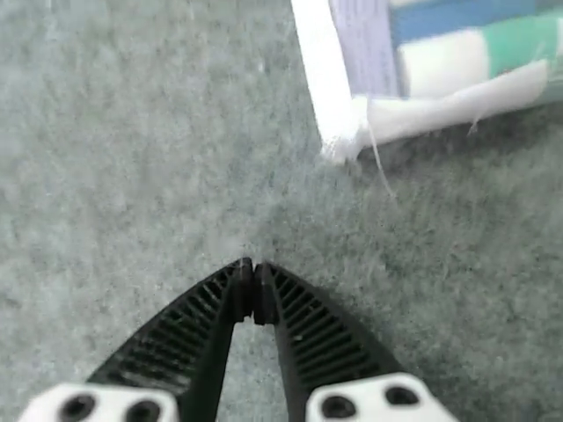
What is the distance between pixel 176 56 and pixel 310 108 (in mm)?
51

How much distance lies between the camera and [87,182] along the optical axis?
144 millimetres

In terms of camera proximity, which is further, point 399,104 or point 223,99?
point 223,99

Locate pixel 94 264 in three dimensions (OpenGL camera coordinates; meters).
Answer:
(-0.063, -0.020, -0.142)

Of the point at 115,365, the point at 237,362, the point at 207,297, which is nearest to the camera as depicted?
the point at 115,365

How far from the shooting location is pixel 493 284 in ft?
0.410

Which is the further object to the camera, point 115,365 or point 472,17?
point 472,17

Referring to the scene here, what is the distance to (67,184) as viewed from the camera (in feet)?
0.476

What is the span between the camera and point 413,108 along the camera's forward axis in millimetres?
113

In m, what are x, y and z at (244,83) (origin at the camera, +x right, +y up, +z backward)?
(-0.010, 0.043, -0.139)

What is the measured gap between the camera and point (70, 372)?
0.141 metres

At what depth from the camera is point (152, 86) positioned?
14.3cm

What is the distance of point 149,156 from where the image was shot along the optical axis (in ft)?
0.465

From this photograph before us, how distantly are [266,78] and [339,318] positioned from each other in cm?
8.4

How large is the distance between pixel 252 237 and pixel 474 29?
9.1 centimetres

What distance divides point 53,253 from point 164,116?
0.063m

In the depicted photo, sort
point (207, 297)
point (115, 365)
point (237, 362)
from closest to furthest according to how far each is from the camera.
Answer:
point (115, 365) → point (207, 297) → point (237, 362)

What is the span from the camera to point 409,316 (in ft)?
0.419

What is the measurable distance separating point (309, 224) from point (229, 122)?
45 millimetres

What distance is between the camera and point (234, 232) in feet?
0.447

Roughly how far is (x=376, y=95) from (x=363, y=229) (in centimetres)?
4.3

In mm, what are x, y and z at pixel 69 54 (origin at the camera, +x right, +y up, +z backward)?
(-75, 56, -148)

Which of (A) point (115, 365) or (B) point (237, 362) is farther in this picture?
(B) point (237, 362)
